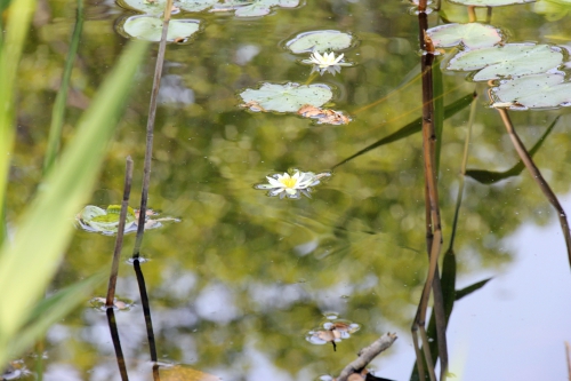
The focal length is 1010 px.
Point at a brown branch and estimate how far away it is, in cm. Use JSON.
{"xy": [120, 233], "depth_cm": 131.7}
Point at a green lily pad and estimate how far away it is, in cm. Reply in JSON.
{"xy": [507, 61], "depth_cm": 189.1}
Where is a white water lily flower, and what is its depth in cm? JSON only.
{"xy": [291, 183], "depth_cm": 158.0}
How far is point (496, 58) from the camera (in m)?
1.902
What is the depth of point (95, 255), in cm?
145.9
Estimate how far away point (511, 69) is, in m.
1.867
